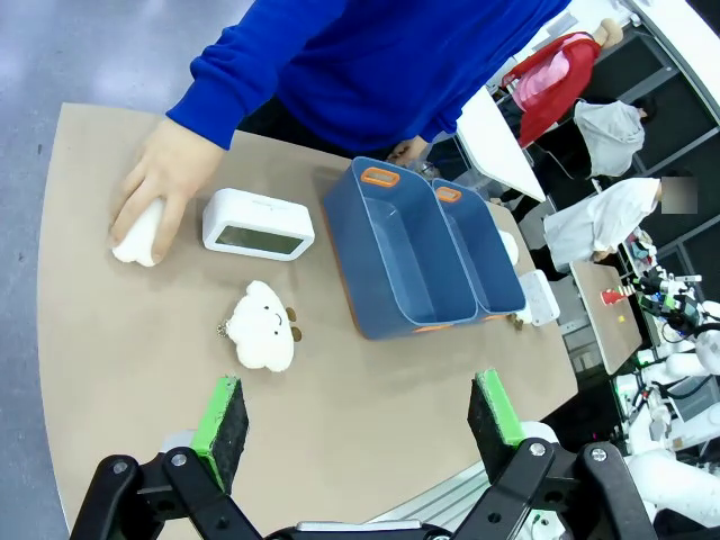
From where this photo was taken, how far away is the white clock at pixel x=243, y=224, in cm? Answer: It's about 45.6 cm away.
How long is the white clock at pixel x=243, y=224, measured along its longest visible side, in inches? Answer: About 5.6 in.
